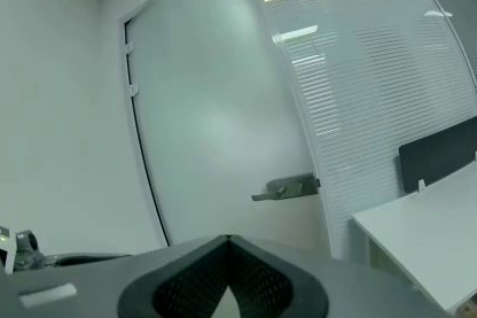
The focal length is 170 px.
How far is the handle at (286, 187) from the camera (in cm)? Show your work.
True size ≈ 25.7 cm
Edges: (263, 192), (318, 182)
Size in the image = √((318 − 263)² + (192 − 182)²) = 56 px
Distance = focal length × true size ÷ size in the image = 170 × 25.7 ÷ 56 = 78.0 cm
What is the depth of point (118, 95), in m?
0.96
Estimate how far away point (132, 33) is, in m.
0.97
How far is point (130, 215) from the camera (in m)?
0.90
